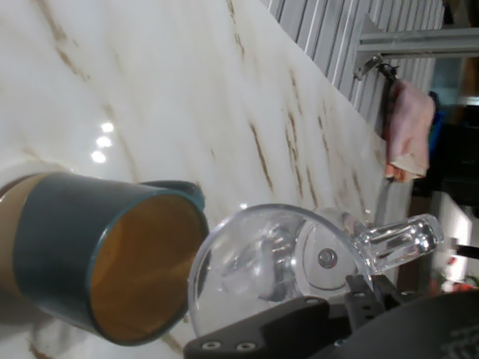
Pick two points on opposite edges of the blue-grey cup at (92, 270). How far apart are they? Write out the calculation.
Real span ≈ 7.9 cm
Edges: (88, 330), (99, 179)
Span in the image = √((99 - 88)² + (330 - 179)²) = 151 px
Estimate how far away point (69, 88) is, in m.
0.295
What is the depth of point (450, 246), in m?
2.285
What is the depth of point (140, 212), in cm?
29.0
